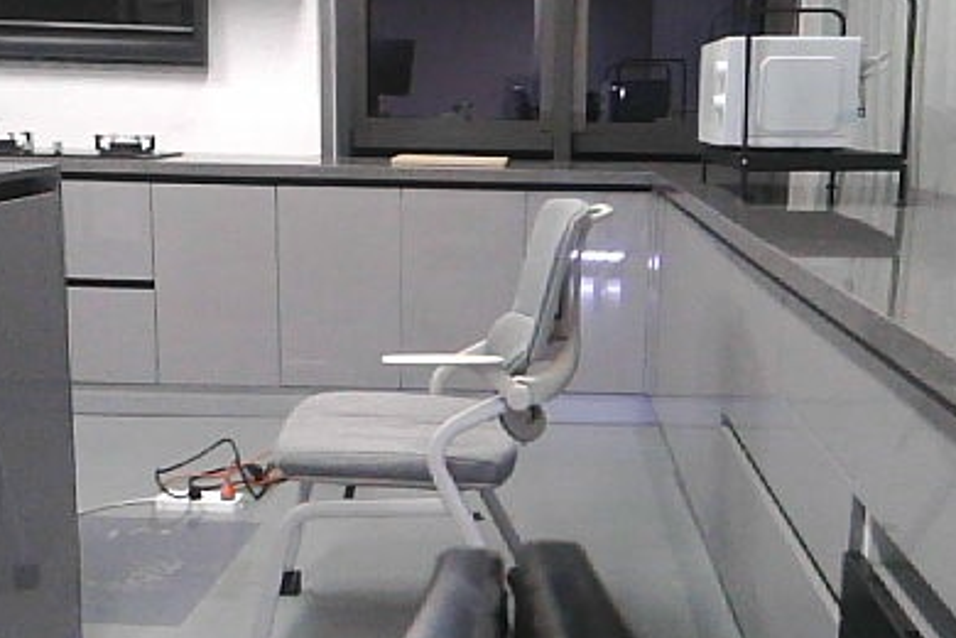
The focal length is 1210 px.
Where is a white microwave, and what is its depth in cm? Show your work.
Position in the image: (805, 92)
Edges: (780, 38), (780, 146)
Apparent size = 146 - 38 = 108 px
True size: about 23.5 cm
Distance from the camera = focal length * true size / apparent size = 1210 * 23.5 / 108 = 263.3 cm
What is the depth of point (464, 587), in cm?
10.6
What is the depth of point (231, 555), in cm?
277.9
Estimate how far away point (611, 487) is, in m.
3.322
